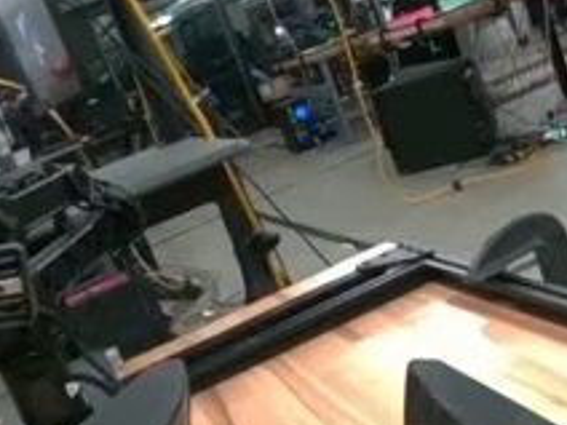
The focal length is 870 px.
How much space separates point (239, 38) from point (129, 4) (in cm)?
398.9

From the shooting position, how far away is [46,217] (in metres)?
0.83

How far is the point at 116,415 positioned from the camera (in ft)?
0.28

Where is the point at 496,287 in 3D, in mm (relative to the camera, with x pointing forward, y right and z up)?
(712, 170, -61)

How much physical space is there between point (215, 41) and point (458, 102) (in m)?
1.71

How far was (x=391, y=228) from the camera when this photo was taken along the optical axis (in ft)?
12.94

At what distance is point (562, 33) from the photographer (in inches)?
190.53

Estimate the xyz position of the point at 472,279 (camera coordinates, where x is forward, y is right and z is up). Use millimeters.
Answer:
(734, 155, -56)

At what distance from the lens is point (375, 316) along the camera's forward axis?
2.583 feet

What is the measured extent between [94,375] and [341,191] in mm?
4238

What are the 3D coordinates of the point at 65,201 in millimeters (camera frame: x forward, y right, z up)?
(868, -222, 11)

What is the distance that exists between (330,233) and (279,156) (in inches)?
61.85

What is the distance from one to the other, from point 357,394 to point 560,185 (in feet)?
10.61

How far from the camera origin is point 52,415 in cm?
72.8

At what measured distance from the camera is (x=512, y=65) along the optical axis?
16.609 ft

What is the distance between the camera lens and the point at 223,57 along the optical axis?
543.2 cm

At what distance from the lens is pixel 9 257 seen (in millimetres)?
590
